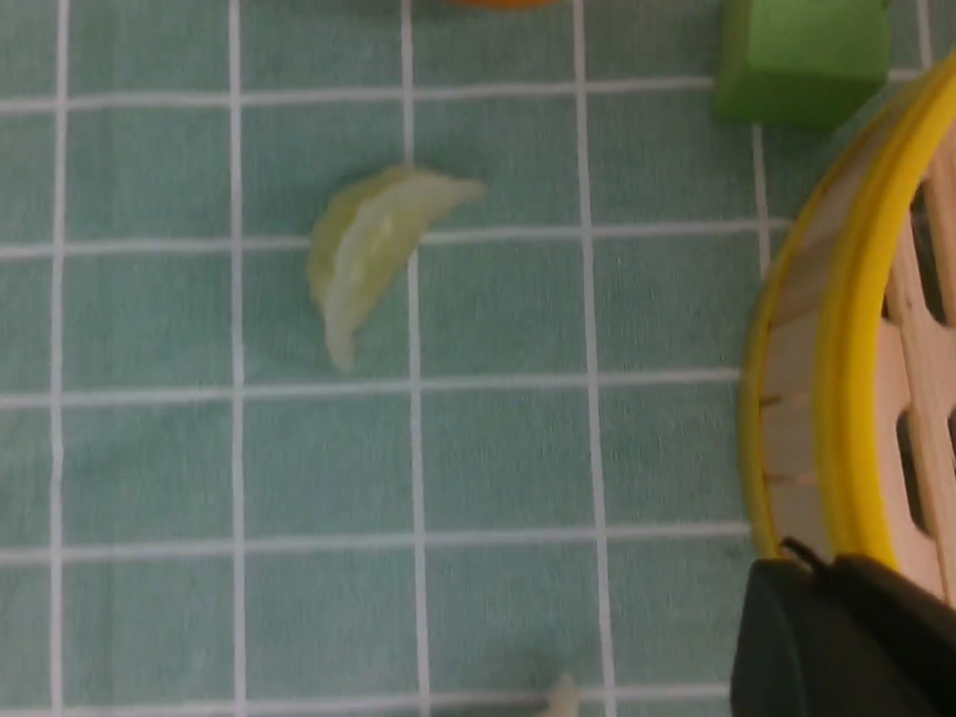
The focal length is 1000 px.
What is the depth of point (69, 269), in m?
0.271
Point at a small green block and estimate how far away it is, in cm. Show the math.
Pixel: (800, 38)
Edges: (720, 44), (890, 54)
Apparent span = √((890 − 720)² + (54 − 44)²) = 170 px
Actual span ≈ 4.2 cm
Depth = focal length × actual span / apparent span = 1000 × 4.2 / 170 = 24.7 cm
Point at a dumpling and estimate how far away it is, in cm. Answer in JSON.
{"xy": [373, 248], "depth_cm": 26.9}
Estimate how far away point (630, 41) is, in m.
0.279
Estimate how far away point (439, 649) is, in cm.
25.8
